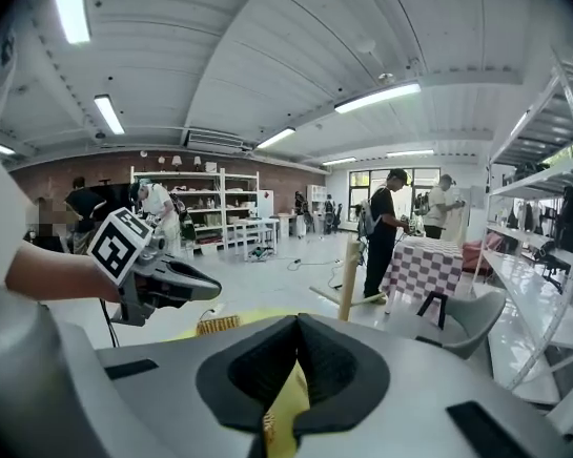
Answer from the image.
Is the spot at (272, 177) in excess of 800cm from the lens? no
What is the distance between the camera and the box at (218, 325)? 39cm
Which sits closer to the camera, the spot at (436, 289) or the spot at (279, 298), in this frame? the spot at (436, 289)
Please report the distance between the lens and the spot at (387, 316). 132cm
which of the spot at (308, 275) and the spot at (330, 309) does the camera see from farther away the spot at (308, 275)
